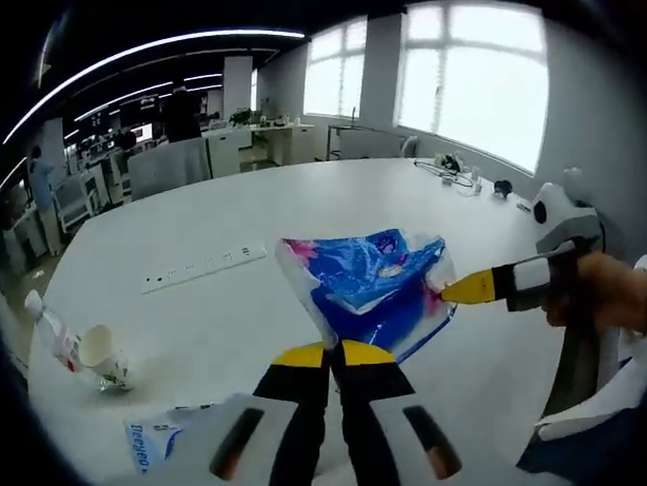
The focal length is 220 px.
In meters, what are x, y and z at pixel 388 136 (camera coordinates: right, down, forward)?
(0.480, -0.802, 1.487)

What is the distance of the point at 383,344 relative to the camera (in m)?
0.13

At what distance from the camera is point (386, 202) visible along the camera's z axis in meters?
0.68

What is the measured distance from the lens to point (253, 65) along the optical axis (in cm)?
447.6

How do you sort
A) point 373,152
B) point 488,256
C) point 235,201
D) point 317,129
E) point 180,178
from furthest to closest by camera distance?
point 317,129 > point 373,152 > point 180,178 > point 235,201 > point 488,256

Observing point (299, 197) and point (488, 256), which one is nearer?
point (488, 256)

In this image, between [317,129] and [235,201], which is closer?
[235,201]

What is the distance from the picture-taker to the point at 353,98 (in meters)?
2.79

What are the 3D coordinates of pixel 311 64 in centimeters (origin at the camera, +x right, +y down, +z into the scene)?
(-28.3, -344.3, 328.4)

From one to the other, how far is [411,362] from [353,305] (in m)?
0.21

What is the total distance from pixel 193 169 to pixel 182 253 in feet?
2.39

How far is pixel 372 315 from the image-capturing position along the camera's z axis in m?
0.12

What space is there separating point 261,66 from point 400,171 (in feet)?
20.98

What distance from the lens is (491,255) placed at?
463 mm

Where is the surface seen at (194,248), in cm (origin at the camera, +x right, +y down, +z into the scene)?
(-28.9, 1.2, 43.8)

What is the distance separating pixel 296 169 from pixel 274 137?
123.59 inches

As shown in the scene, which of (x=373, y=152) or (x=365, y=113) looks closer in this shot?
(x=373, y=152)

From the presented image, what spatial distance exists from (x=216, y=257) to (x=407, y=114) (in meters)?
2.60

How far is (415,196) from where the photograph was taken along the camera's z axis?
2.467ft

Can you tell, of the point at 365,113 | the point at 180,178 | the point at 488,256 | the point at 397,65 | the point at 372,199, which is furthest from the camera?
the point at 365,113

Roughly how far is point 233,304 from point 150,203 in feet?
2.11

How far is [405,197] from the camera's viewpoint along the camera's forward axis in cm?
73.2

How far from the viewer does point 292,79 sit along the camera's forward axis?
12.733 feet
